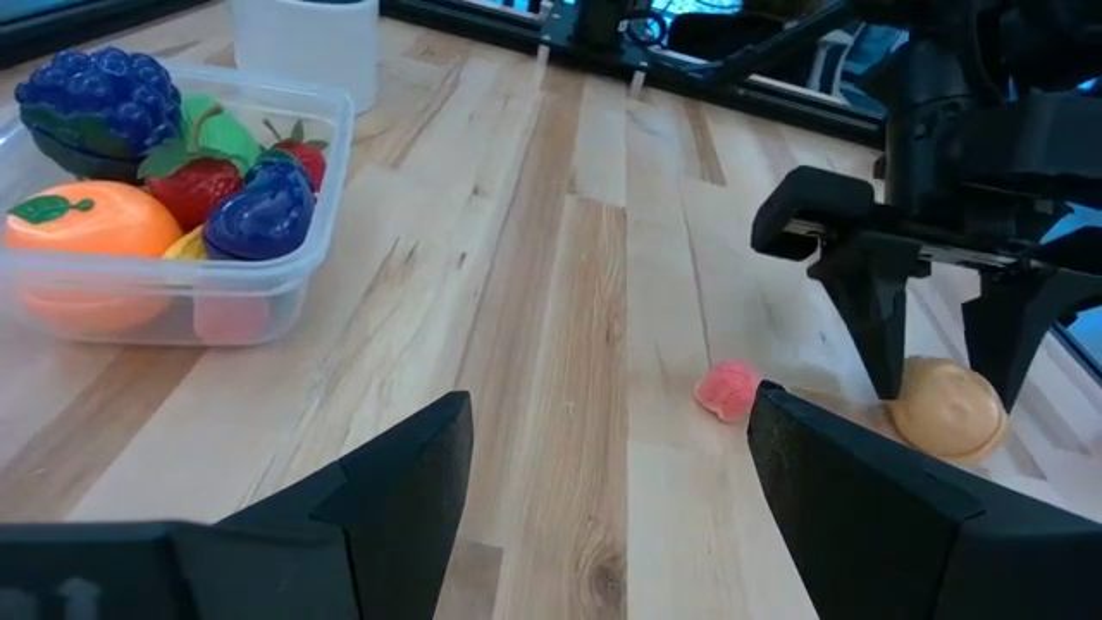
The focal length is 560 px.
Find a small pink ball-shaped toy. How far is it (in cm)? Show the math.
Position in the image: (725, 393)
Edge pixels: (712, 412), (750, 366)
Size in pixels = sqrt((750 - 712)^2 + (412 - 366)^2) = 60 px
Actual size ≈ 2.8 cm
Distance from the camera = focal length * actual size / size in pixels = 560 * 2.8 / 60 = 26.1 cm
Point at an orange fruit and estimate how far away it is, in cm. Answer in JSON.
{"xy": [90, 216], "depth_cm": 19.4}
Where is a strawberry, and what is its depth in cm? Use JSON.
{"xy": [190, 173], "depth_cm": 21.7}
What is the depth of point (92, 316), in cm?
19.6
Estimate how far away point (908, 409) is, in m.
0.274
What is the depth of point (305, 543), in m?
0.050
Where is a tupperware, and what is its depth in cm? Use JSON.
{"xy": [212, 302], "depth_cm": 20.1}
